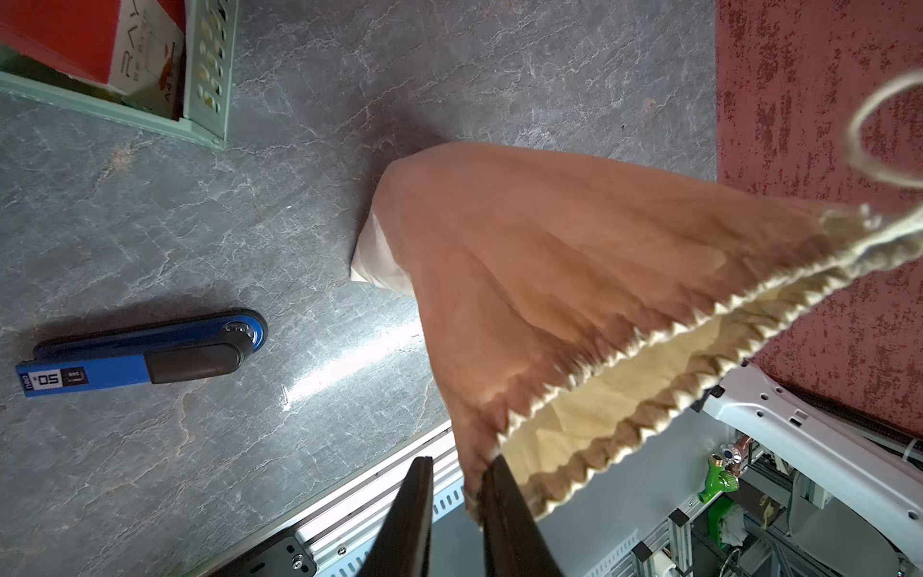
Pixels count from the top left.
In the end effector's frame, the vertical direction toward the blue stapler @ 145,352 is down.
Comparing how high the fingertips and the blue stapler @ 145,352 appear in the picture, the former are lower.
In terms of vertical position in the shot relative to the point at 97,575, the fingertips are further up.
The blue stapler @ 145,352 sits 28 centimetres from the gripper's fingertips.
